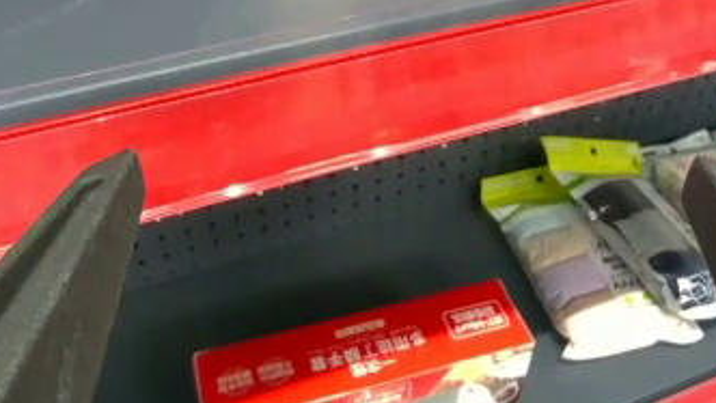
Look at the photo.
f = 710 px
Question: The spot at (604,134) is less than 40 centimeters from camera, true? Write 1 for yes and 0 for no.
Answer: 0

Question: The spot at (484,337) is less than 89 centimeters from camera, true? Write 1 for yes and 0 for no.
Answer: 1

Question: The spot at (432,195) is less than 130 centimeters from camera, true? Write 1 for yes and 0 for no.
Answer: 1

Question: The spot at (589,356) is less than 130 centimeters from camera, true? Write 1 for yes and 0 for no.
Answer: 1

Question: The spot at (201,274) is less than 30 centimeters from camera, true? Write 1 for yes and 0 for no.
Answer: 0

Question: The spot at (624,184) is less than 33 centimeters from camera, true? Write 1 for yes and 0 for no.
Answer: 0

